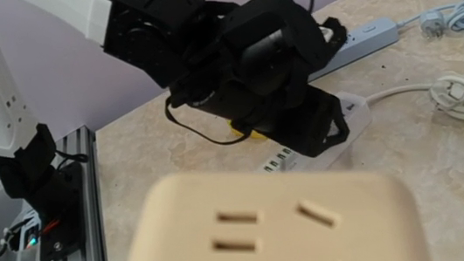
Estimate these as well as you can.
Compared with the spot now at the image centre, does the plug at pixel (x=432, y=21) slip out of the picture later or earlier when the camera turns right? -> later
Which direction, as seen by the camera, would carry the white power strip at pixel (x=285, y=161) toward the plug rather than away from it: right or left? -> right
